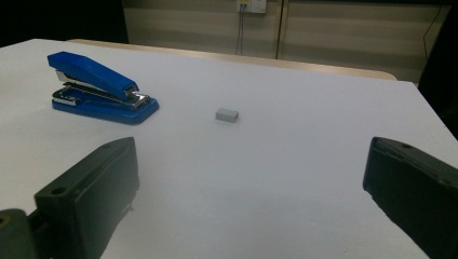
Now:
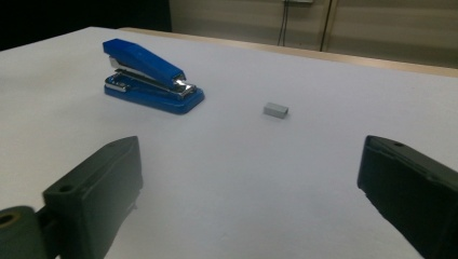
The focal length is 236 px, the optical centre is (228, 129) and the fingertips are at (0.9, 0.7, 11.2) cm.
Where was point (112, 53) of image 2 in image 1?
[58, 66]
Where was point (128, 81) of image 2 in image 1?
[78, 94]
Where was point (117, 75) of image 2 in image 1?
[65, 88]
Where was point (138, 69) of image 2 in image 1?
[89, 82]
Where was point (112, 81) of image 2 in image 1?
[61, 95]
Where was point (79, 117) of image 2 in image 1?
[24, 133]
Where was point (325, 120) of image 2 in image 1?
[273, 122]
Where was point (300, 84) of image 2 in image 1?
[251, 90]
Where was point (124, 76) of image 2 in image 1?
[74, 89]
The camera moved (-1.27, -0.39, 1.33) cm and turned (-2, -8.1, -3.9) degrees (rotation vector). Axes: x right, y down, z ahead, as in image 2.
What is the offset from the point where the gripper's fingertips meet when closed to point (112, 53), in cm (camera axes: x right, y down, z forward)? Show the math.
In image 1: (58, 66)
Lens distortion: small
Corrected for the turn = (58, 66) rotated by (2, 8.1, 3.9) degrees = (107, 53)
Shift in x = 107 - 112 = -5 px, too small to triangulate
Estimated depth ≈ 28.0 cm
Right of the camera ≈ -14.0 cm
Down from the camera ≈ -9.1 cm
Offset = (right, down, depth) - fingertips = (-14.0, -9.1, 28.0) - (0.9, 0.7, 11.2) = (-14.9, -9.8, 16.8) cm
Between the fingers? no
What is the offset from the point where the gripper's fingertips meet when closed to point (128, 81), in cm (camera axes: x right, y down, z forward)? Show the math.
In image 1: (78, 94)
Lens distortion: small
Corrected for the turn = (78, 94) rotated by (2, 8.1, 3.9) degrees = (123, 80)
Shift in x = 123 - 128 = -5 px, too small to triangulate
Estimated depth ≈ 29.1 cm
Right of the camera ≈ -12.5 cm
Down from the camera ≈ -5.9 cm
Offset = (right, down, depth) - fingertips = (-12.5, -5.9, 29.1) - (0.9, 0.7, 11.2) = (-13.4, -6.6, 17.9) cm
Between the fingers? no
